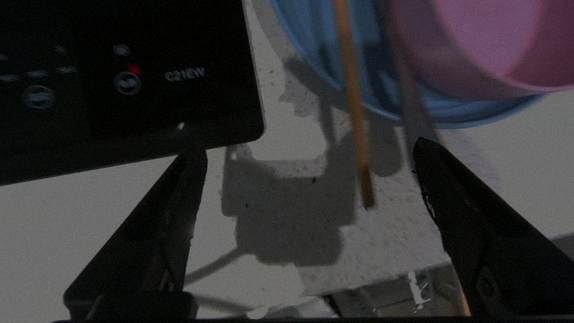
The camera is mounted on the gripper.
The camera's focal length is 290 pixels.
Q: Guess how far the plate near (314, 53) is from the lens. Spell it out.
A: Six inches.
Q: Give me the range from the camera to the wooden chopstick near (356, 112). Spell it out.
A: Six inches.
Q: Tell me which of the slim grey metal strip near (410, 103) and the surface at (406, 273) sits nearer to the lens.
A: The slim grey metal strip near (410, 103).
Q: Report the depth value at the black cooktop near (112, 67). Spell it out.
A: Six inches.
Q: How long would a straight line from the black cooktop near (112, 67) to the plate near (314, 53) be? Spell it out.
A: Five inches.
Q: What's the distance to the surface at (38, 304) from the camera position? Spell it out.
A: Seven inches.
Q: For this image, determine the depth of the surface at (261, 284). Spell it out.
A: Seven inches.
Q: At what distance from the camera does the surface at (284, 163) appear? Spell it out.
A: Seven inches.
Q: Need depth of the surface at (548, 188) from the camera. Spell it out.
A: Seven inches.
